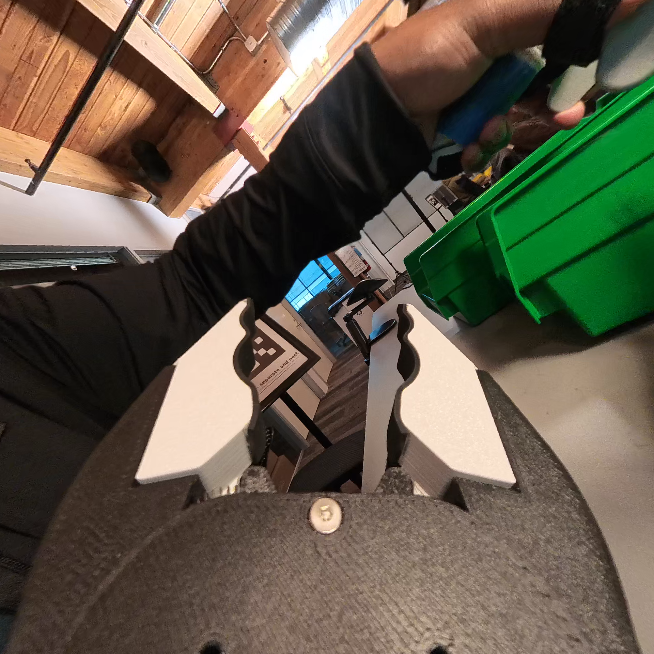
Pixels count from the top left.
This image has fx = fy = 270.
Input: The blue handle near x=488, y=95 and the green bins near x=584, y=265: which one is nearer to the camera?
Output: green bins
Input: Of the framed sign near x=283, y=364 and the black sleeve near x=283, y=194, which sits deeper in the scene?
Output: framed sign
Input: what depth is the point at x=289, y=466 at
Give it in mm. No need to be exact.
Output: 2315
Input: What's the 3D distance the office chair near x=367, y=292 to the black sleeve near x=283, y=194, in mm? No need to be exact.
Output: 516
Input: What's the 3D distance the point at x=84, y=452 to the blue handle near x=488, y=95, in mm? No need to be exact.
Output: 387
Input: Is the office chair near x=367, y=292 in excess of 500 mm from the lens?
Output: yes
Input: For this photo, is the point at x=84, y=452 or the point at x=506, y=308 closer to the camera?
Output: point at x=84, y=452
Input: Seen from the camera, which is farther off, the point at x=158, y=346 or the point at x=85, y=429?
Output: point at x=158, y=346
